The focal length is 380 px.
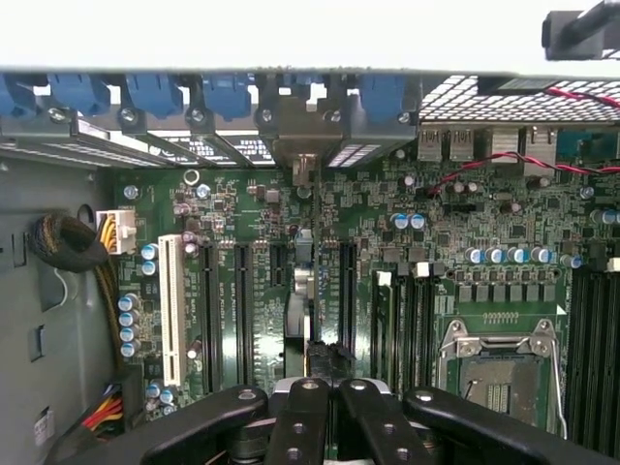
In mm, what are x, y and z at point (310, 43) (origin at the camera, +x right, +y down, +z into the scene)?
(0, -36, 71)

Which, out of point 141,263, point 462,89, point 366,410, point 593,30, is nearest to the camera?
point 593,30

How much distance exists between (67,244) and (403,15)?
16.6cm

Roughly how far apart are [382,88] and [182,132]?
62mm

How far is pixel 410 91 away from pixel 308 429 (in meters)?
0.094

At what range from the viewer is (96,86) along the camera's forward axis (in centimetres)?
10.0

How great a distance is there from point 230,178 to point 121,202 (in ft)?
0.212

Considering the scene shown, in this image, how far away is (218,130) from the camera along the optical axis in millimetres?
115

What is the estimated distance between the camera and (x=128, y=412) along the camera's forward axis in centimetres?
20.9

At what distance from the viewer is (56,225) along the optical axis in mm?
165

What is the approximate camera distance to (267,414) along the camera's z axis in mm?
101

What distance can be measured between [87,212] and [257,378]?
137mm

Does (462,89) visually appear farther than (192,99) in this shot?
Yes

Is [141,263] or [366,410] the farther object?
[141,263]

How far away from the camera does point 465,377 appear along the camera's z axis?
23.5 cm

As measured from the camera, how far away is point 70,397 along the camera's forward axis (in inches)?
7.47

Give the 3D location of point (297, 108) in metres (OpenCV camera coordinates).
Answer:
(-0.003, -0.038, 0.112)

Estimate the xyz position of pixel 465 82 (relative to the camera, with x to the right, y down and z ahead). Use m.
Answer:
(0.051, -0.051, 0.125)

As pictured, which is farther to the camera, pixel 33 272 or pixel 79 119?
pixel 33 272

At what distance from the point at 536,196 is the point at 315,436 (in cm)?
21.0

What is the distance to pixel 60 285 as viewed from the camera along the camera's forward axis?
182 millimetres

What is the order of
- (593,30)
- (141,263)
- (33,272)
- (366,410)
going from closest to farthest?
1. (593,30)
2. (366,410)
3. (33,272)
4. (141,263)

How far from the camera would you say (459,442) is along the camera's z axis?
9.3 centimetres
